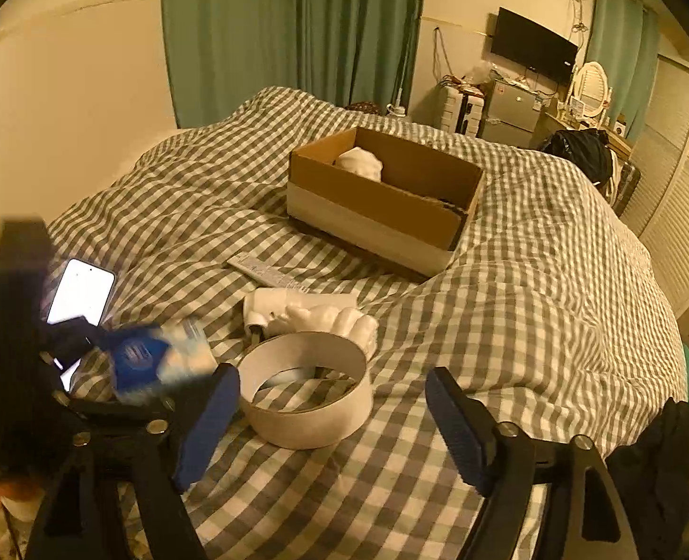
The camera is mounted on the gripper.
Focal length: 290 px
[request] If you measured from the camera, would the tissue pack near (x=154, y=359) or the phone near (x=81, y=297) be closer? Reply in plain English.
[reply] The tissue pack is in front.
[request] Is it the case that the spot at pixel (x=199, y=359) lies farther from the camera than the spot at pixel (x=407, y=196)?
[reply] no
[request] Which is closest to the camera between the spot at pixel (x=571, y=275) and the spot at pixel (x=483, y=83)? Reply in plain English.
[reply] Should be the spot at pixel (x=571, y=275).
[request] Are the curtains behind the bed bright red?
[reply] No, the curtains behind the bed are green.
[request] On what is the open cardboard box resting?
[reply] The open cardboard box is resting on the bed, on top of a checked cover.
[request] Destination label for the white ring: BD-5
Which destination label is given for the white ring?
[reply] The destination label given for the white ring is BD-5.
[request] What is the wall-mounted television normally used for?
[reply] A television is normally used for watching programmes and films.
